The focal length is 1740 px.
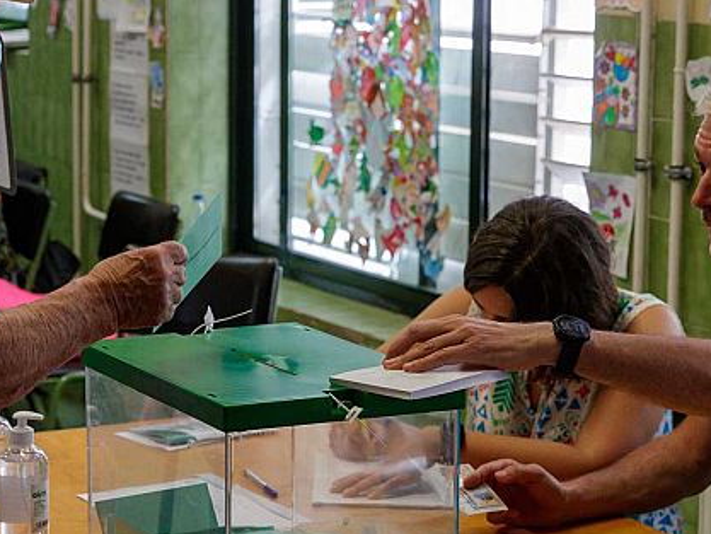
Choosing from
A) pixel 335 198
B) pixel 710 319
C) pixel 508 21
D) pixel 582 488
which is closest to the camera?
pixel 582 488

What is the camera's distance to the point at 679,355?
2219 mm

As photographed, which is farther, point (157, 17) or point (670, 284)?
point (157, 17)

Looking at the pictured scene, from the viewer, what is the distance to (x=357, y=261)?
17.1 ft

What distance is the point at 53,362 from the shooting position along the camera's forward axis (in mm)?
2061

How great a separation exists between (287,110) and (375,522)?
340 centimetres

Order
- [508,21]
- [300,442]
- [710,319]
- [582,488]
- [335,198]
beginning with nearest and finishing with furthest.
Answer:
[300,442]
[582,488]
[710,319]
[508,21]
[335,198]

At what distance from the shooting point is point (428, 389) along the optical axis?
205cm

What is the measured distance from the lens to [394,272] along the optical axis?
16.3 ft

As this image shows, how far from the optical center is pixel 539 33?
428 cm

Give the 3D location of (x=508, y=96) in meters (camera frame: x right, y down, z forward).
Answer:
(0.39, -0.43, 4.43)

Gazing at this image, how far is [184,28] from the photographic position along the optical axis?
5.59 meters

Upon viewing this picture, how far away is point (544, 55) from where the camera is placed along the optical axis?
4.25 metres

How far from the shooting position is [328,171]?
5204mm

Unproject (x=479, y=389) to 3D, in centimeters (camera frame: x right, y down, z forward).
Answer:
(23, 22, 317)

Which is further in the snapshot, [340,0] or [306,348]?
[340,0]

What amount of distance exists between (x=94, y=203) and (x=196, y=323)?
1.95m

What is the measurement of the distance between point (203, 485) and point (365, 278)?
301cm

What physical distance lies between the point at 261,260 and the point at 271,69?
4.88 feet

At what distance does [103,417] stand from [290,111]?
3157 mm

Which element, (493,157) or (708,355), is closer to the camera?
(708,355)

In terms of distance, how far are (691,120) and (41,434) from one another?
1496mm

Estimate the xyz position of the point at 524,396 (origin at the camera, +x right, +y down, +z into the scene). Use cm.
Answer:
(29, 23, 304)
